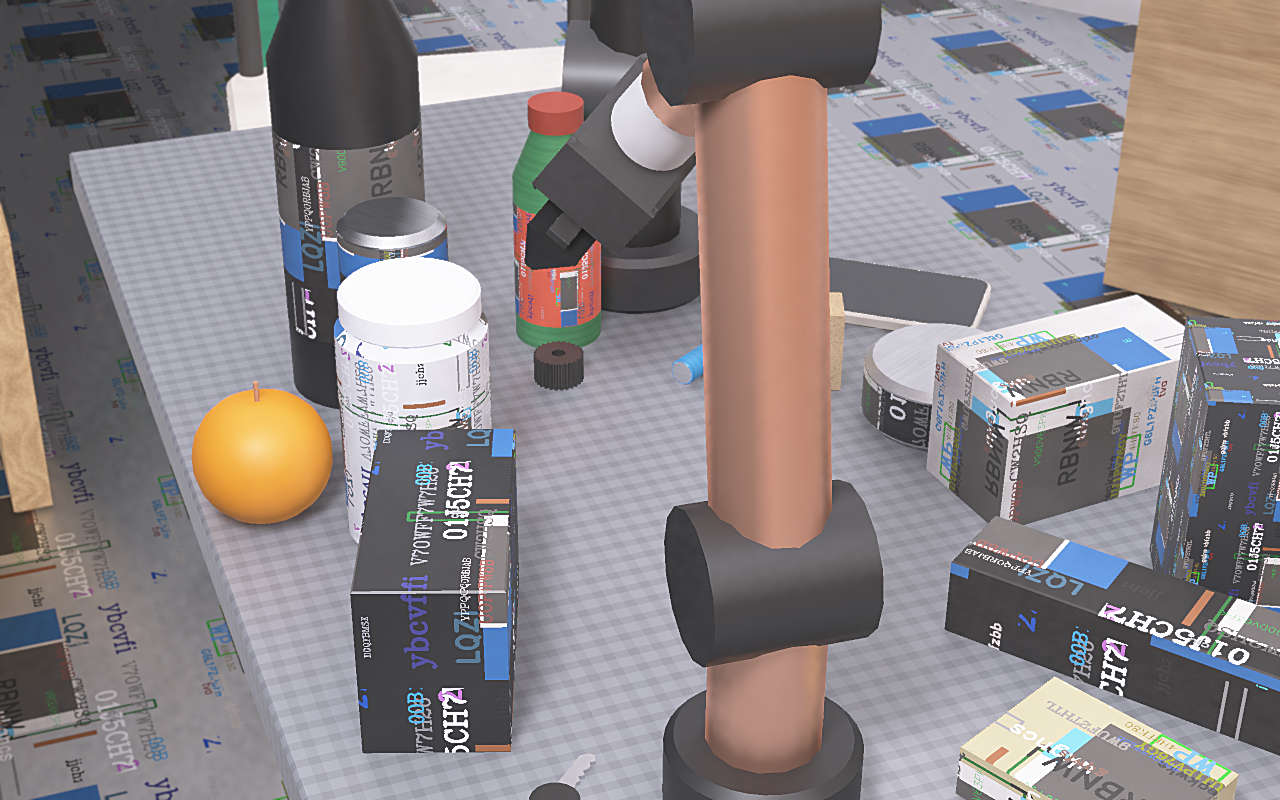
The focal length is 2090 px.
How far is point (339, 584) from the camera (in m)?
0.97
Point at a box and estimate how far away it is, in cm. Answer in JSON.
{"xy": [437, 592], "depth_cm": 82.8}
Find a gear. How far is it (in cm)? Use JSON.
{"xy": [558, 365], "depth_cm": 112.3}
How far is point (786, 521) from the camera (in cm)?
75.5
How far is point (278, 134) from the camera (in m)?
1.05
